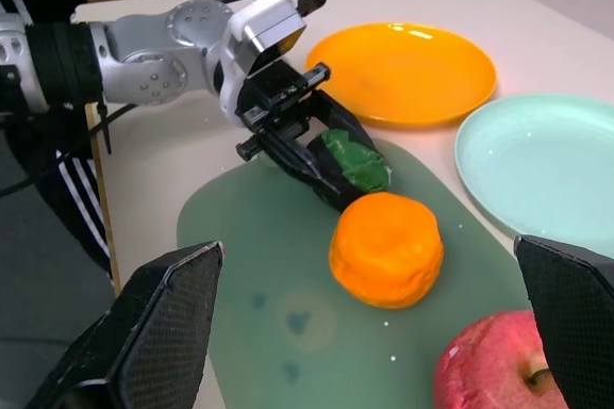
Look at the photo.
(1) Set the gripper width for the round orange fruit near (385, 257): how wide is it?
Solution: I'd say 67 mm.
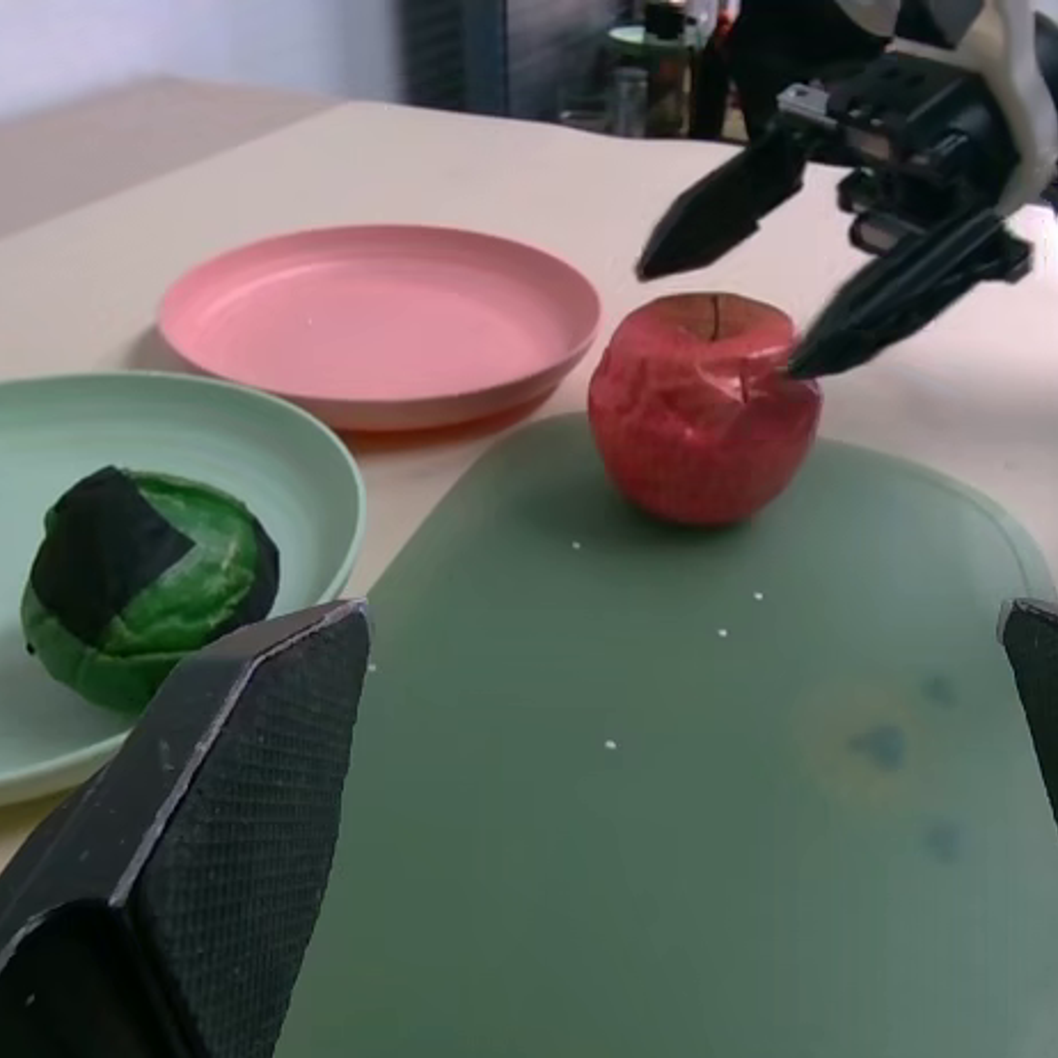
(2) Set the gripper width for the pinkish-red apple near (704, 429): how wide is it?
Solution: I'd say 73 mm.
